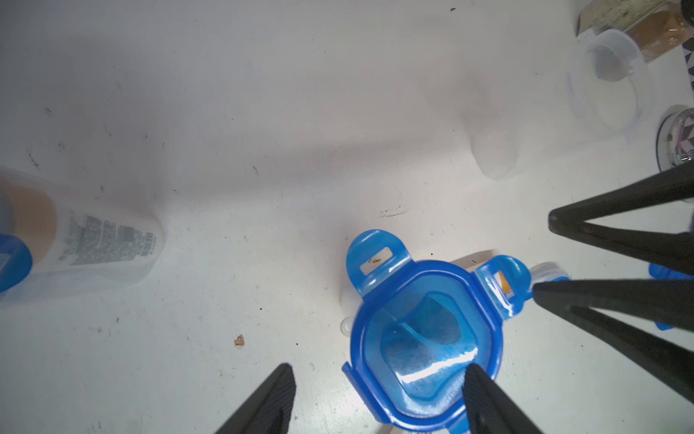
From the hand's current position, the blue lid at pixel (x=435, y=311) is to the right.
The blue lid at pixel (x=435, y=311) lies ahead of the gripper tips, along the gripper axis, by 4 cm.
